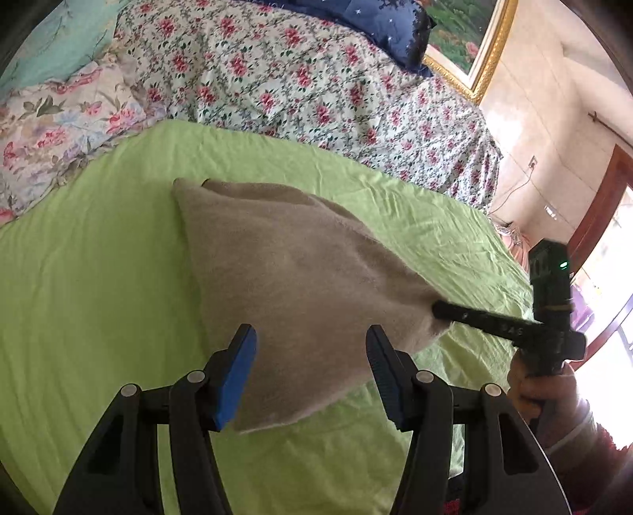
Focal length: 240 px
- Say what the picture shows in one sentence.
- The picture shows a brown cloth on a green-sheeted bed, with a gripper at the bottom and a hand holding another gripper device at the right.
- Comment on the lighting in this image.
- Bright daylight, overexposed at the right edge
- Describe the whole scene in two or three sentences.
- A bed with a light green sheet has a bunched brown cloth lying in the middle, with floral fabric and pillows behind it. Black gripper jaws, two with blue pads on their inner faces, reach in from the bottom, and a hand on the right holds another black gripper device close to the cloth. A gold-framed picture hangs on the tiled wall, and bright light comes through a wood-framed opening at the right.
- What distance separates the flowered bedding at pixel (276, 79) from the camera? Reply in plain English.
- The distance from the camera to the flowered bedding at pixel (276, 79) comes out to 0.423 m.
